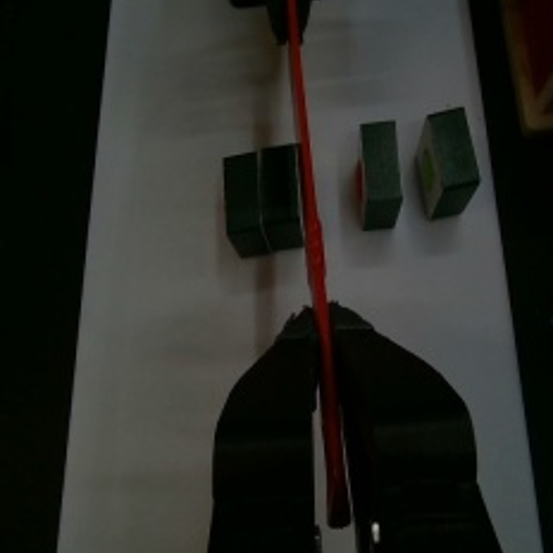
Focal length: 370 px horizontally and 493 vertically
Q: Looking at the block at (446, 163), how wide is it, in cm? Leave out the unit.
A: 3.5
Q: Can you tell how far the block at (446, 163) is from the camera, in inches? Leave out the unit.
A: 7.9
